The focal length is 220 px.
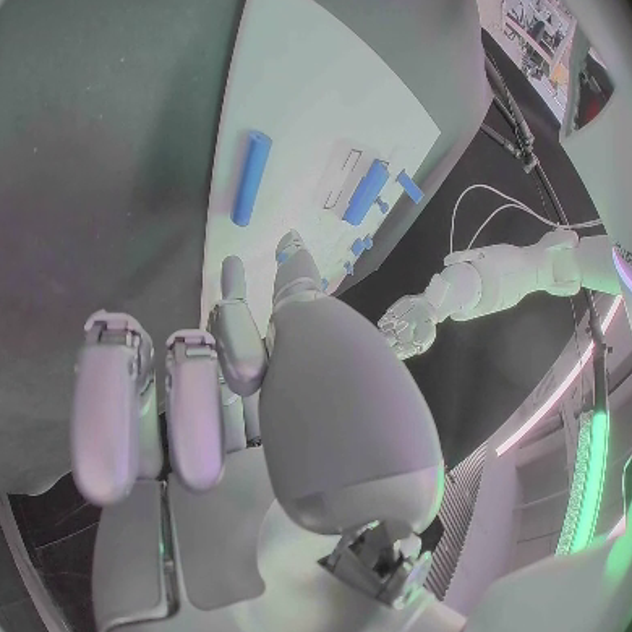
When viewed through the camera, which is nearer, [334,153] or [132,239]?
[132,239]

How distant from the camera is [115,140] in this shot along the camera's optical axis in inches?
2.15

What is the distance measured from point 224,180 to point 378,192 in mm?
160

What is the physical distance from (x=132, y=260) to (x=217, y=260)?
0.070 m

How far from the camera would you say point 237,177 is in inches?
4.72

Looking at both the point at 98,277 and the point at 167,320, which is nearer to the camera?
the point at 98,277

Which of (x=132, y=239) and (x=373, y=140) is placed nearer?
(x=132, y=239)

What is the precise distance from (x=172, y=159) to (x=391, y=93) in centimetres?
19.3

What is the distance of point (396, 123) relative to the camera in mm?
201

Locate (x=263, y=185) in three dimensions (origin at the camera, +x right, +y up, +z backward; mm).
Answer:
(-36, 75, -143)

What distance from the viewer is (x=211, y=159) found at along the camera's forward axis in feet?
0.334

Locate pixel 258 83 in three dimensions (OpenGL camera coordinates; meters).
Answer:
(-0.025, 0.096, -0.085)

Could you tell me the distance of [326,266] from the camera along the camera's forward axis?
1.242ft

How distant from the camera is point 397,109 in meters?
0.183

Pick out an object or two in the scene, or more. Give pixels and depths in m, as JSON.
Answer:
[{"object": "bar", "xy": [251, 177], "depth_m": 0.111}, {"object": "board", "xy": [320, 73], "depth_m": 0.104}]

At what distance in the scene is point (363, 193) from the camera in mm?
210

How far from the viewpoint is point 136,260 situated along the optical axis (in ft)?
0.342

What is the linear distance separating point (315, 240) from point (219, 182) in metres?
0.170
